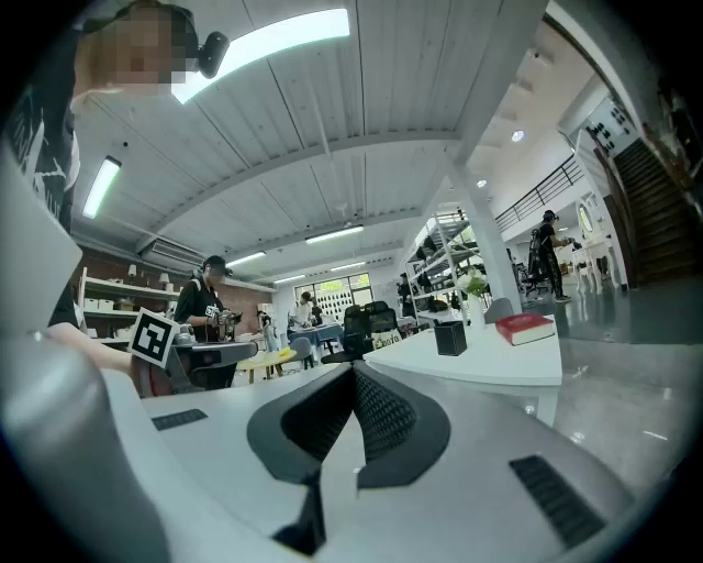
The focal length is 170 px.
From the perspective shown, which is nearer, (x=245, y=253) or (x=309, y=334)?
(x=309, y=334)

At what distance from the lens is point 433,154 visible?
1.933m

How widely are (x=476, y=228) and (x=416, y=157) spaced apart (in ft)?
4.282

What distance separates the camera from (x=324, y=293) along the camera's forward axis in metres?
5.208

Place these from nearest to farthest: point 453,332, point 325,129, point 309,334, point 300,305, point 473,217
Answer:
1. point 453,332
2. point 325,129
3. point 473,217
4. point 309,334
5. point 300,305

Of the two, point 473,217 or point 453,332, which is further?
point 473,217

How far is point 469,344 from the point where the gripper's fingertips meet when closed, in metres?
0.741

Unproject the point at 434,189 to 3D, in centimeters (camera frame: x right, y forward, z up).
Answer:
(144.4, 253.4, 161.9)

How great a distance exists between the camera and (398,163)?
208.3 centimetres

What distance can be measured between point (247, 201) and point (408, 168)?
2538 millimetres

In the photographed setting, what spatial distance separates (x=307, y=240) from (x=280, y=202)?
91.1 centimetres

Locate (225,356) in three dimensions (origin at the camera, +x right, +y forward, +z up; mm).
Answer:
(-191, 203, -113)

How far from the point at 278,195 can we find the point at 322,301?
3.520 metres

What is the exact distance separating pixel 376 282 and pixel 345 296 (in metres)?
1.053

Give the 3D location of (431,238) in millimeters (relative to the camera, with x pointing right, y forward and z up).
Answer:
(1105, 2165, 612)

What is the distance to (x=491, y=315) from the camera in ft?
4.909

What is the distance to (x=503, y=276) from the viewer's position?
4.975ft

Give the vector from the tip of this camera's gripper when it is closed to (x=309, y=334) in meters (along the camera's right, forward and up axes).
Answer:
(-0.732, 2.623, -0.858)

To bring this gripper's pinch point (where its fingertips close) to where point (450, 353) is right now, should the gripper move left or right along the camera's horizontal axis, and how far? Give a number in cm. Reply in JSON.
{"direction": "right", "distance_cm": 38.3}

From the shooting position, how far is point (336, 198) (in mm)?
2672

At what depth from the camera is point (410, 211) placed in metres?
3.396

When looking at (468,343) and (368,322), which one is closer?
(468,343)

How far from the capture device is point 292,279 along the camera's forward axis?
17.494 ft

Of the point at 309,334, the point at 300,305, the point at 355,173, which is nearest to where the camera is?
the point at 355,173

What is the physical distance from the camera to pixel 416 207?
10.938ft

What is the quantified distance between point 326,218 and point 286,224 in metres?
0.826

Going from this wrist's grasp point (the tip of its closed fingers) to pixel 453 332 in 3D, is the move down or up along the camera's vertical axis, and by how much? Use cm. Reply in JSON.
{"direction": "down", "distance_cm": 13.6}
